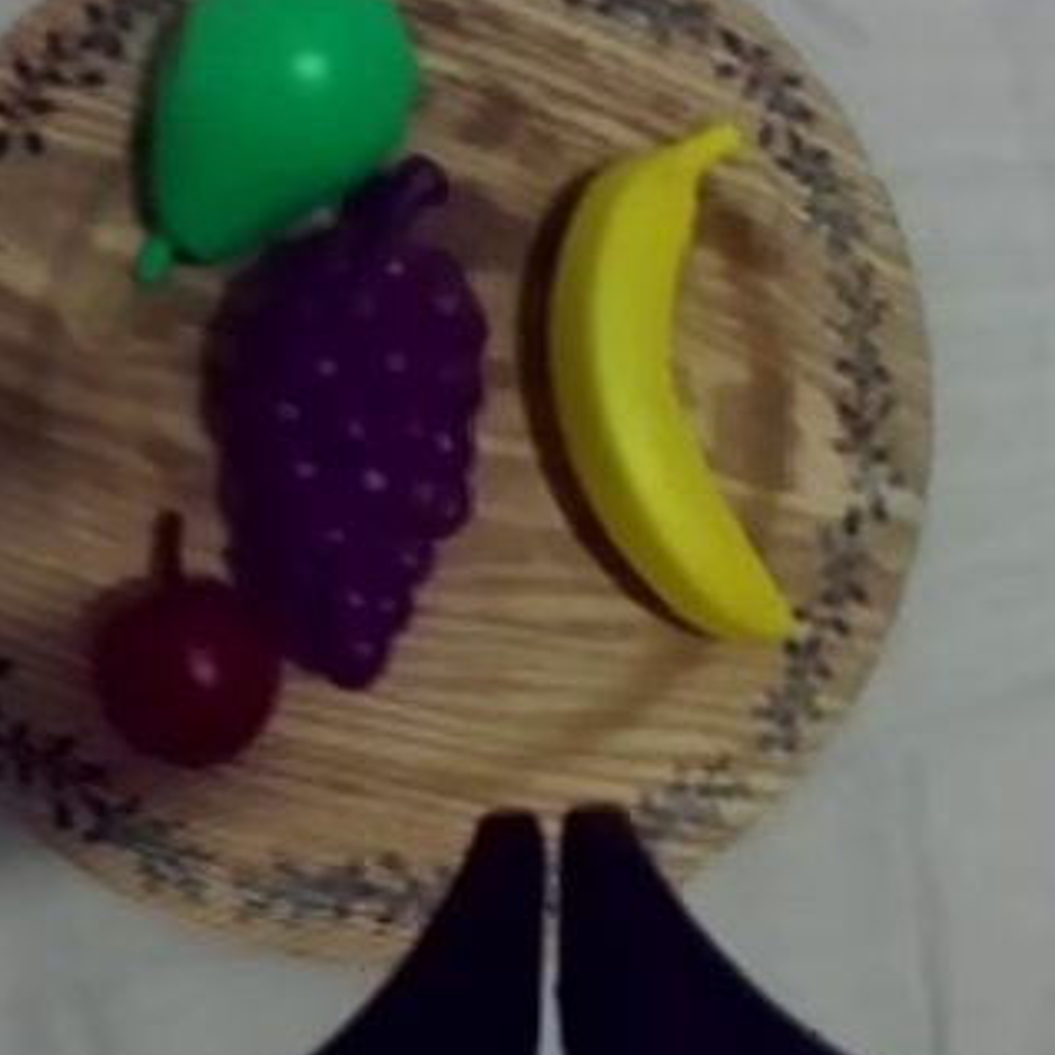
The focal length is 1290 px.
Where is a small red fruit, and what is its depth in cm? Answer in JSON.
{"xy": [187, 658], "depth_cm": 31.4}
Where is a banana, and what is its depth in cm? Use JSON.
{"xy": [675, 532], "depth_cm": 35.0}
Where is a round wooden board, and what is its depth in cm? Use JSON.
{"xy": [552, 704], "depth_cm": 38.1}
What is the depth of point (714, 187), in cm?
38.2
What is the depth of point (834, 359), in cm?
39.2
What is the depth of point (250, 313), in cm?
32.1
